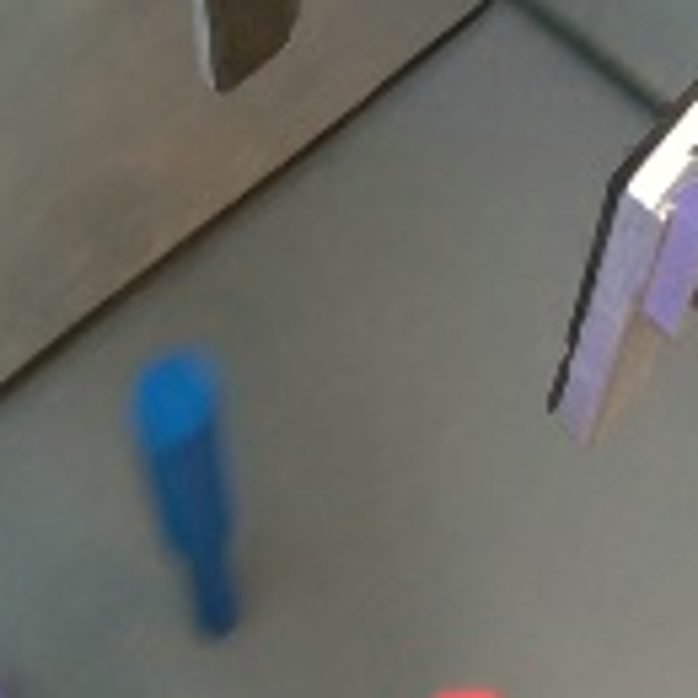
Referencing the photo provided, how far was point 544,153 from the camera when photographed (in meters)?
0.407

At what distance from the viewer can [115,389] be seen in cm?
34.0

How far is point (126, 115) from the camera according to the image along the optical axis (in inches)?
13.84

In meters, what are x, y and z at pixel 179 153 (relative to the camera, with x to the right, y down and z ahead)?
(-0.073, -0.064, 0.365)

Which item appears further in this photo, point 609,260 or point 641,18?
point 641,18

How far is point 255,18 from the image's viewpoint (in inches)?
6.09

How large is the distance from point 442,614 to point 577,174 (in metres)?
0.185

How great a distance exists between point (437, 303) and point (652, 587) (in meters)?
0.123

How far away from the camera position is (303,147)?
407 millimetres

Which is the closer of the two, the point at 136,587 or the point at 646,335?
the point at 646,335

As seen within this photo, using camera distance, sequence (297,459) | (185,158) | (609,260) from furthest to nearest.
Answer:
(185,158)
(297,459)
(609,260)

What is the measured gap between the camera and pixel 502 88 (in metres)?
0.429

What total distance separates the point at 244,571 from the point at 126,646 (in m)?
0.045

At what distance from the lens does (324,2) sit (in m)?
0.399

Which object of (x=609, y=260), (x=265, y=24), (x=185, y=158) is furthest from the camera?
(x=185, y=158)

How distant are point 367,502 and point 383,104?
172 millimetres

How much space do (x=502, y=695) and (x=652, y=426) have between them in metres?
0.107

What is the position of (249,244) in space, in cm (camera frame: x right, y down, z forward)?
(-4.4, -3.5, 37.7)

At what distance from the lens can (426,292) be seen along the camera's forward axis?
0.365 metres

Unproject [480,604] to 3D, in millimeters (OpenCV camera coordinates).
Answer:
(47, 68, 297)

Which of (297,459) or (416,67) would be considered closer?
(297,459)

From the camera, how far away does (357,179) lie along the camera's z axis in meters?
0.398
